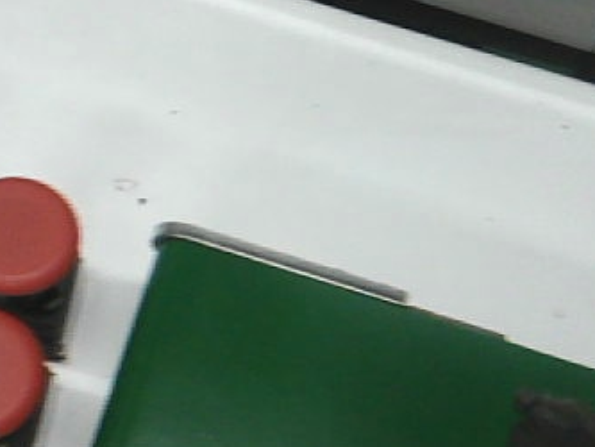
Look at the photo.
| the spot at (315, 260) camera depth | 349 millimetres |
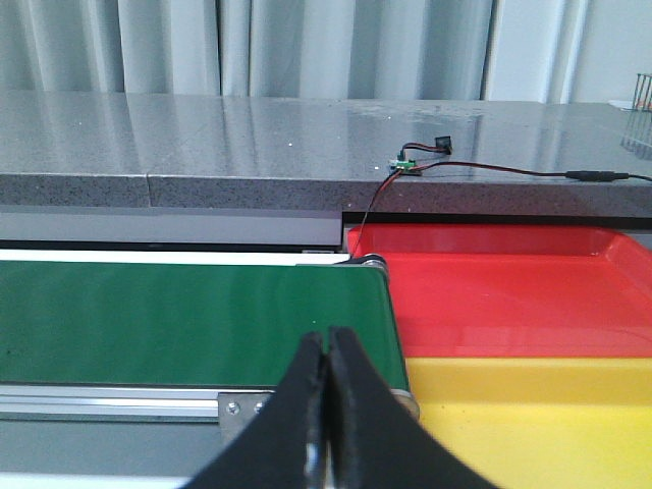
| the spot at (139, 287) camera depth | 385 millimetres |
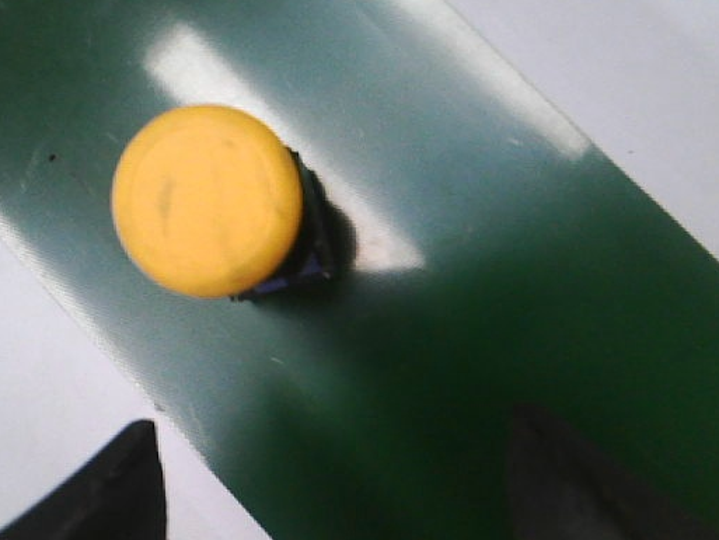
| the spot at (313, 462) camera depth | 204 millimetres |
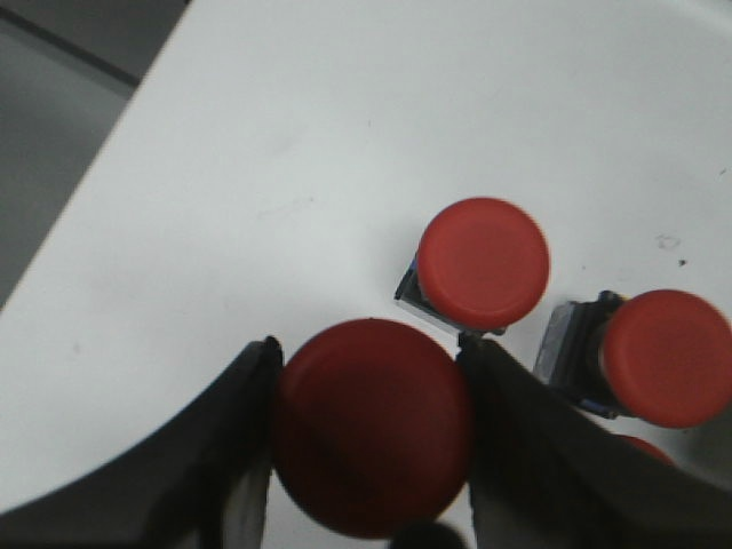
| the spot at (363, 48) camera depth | 253 millimetres |
